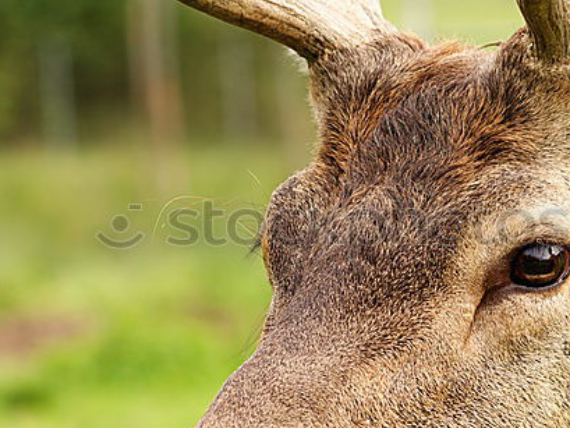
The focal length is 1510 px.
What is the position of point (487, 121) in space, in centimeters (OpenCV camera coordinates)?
(38, -18, 286)

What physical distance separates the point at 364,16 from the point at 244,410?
1135 mm

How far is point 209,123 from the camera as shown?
2576 centimetres

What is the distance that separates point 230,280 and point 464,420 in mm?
10698

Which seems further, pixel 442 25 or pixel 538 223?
pixel 442 25

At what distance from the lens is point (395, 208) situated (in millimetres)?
2747

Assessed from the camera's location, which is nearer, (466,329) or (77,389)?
(466,329)

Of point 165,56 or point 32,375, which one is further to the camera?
point 165,56

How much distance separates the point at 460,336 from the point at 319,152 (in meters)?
0.57

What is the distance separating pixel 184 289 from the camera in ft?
43.6

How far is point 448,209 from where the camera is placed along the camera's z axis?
8.95ft

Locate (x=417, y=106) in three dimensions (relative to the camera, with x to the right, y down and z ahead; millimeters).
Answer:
(257, -208, 2924)

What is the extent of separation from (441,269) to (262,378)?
377 mm

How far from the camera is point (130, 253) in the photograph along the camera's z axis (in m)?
18.6

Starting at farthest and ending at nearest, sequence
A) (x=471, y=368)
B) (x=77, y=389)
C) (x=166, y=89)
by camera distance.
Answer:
(x=166, y=89), (x=77, y=389), (x=471, y=368)

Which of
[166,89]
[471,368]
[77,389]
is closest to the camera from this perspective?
[471,368]

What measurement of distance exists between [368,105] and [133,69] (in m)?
23.8

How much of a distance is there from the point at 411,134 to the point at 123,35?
79.8 ft

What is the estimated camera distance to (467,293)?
8.80 ft

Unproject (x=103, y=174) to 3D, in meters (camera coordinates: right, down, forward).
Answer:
(-2.61, -0.56, 21.87)

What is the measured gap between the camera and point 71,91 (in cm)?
2672

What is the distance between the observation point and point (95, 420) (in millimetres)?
9811

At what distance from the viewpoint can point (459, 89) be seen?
2933 millimetres
